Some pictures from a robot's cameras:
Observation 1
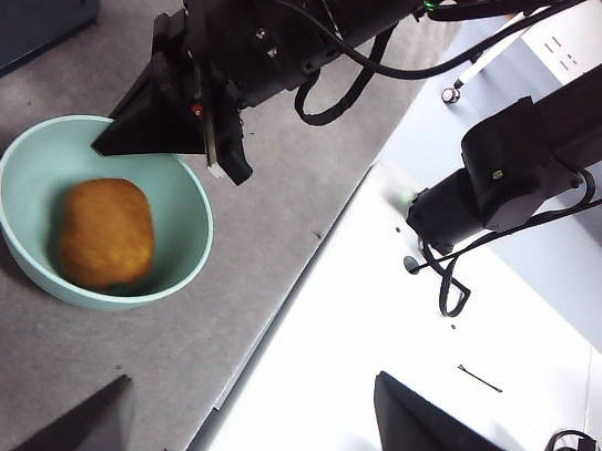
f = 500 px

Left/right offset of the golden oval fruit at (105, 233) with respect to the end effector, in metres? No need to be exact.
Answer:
My estimate is 0.09 m to the left.
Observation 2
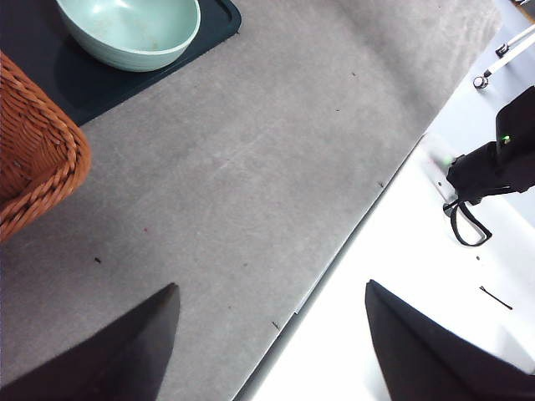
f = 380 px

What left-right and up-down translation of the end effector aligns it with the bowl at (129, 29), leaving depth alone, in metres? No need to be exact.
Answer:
That's 0.14 m to the left and 0.10 m up.
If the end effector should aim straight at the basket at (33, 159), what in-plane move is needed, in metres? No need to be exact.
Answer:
Just 0.18 m to the left and 0.00 m up.
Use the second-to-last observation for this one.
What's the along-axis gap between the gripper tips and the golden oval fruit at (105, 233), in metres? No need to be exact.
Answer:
0.17 m or so.
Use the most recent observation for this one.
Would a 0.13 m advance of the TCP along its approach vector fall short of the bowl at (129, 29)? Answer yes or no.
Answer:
Yes.
